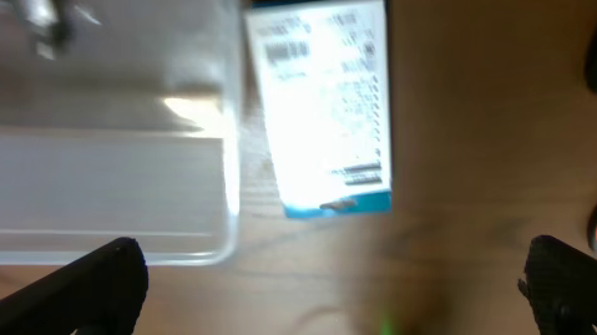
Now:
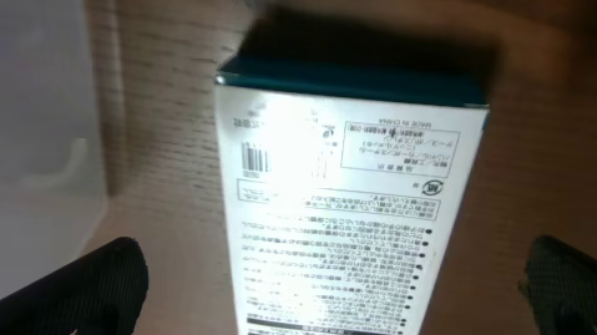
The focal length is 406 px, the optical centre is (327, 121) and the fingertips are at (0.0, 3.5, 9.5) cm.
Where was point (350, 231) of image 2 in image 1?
[332, 89]
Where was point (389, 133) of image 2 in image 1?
[338, 22]
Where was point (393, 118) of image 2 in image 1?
[337, 13]
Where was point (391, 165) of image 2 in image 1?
[344, 40]
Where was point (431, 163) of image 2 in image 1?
[365, 35]
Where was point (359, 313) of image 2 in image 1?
[351, 152]
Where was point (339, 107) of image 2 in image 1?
[307, 12]
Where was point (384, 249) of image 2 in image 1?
[354, 98]
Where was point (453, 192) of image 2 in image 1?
[380, 50]
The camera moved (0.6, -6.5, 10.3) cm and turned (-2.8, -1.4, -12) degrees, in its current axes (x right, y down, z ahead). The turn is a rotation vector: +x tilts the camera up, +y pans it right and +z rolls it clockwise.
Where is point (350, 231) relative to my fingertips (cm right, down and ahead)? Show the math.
Same point in image 1: (332, 89)
Lens distortion: small
Without the rotation = (332, 89) rotated by (2.8, 1.4, 12) degrees = (351, 72)
Disparity in y = 72 - 231 = -159 px
Pixels from centre = 72 - 121 = -49 px
Depth = (focal length * move down - pixels from centre * move ahead) / disparity = (406 * (-6.5) - (-49) * 10.3) / (-159) = (-2639 - (-504.7)) / (-159) = -2134.3 / (-159) = 13.4 cm
Right of the camera = (x - centre x) * depth / focal length = (350 - 327) * 13.4 / 406 = 0.8 cm
Down from the camera = (y - centre y) * depth / focal length = (231 - 121) * 13.4 / 406 = 3.6 cm
Offset = (right, down, depth) - fingertips = (0.8, 3.6, 13.4) - (0.0, 3.5, 9.5) = (0.8, 0.1, 3.9) cm
Would closing now pinch that exact spot? no
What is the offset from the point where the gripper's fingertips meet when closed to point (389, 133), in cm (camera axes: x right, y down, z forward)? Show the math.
Same point in image 1: (338, 22)
Lens distortion: small
Without the rotation = (338, 22) rotated by (2.8, 1.4, 12) degrees = (371, 6)
Disparity in y = 6 - 133 = -127 px
Pixels from centre = 6 - 121 = -115 px
Depth = (focal length * move down - pixels from centre * move ahead) / disparity = (406 * (-6.5) - (-115) * 10.3) / (-127) = (-2639 - (-1184.5)) / (-127) = -1454.5 / (-127) = 11.5 cm
Right of the camera = (x - centre x) * depth / focal length = (389 - 327) * 11.5 / 406 = 1.8 cm
Down from the camera = (y - centre y) * depth / focal length = (133 - 121) * 11.5 / 406 = 0.3 cm
Offset = (right, down, depth) - fingertips = (1.8, 0.3, 11.5) - (0.0, 3.5, 9.5) = (1.8, -3.2, 2.0) cm
Would closing now pinch that exact spot? no
